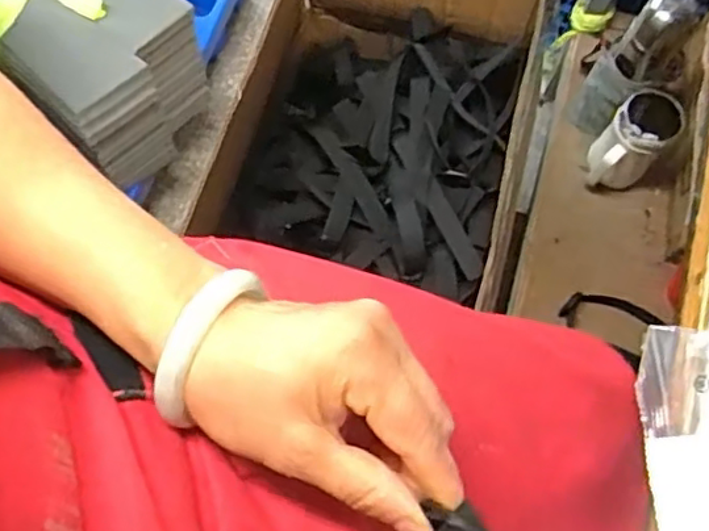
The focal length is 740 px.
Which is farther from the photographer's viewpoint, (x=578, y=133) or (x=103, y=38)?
(x=578, y=133)

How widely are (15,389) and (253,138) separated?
2.550 feet

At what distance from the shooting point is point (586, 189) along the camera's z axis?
101.4 cm

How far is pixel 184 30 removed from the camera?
0.913m

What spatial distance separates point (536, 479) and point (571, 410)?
0.041 metres

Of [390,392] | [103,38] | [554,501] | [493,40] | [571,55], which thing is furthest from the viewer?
[571,55]

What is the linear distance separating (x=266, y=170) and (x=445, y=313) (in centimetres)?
61.0

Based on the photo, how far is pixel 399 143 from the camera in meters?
0.907

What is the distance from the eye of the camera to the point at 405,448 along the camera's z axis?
10.51 inches

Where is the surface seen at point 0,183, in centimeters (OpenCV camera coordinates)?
(-14.3, -3.3, 29.5)

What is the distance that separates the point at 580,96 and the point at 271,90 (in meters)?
0.432

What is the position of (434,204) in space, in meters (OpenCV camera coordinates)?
(0.095, -0.072, 0.874)

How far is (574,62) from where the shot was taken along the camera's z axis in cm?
110.3

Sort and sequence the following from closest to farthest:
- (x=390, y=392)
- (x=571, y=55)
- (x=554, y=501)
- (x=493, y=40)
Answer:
(x=390, y=392)
(x=554, y=501)
(x=493, y=40)
(x=571, y=55)

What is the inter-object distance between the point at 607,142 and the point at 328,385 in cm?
79.9

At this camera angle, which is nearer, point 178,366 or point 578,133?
point 178,366

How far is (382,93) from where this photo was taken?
0.957m

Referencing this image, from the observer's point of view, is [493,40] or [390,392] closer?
[390,392]

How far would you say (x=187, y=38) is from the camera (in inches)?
36.58

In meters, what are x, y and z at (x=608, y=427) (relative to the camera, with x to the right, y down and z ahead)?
(0.140, 0.089, 0.410)

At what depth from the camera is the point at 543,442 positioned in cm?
39.3

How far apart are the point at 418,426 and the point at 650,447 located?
0.410 ft

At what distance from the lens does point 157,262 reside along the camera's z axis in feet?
0.979
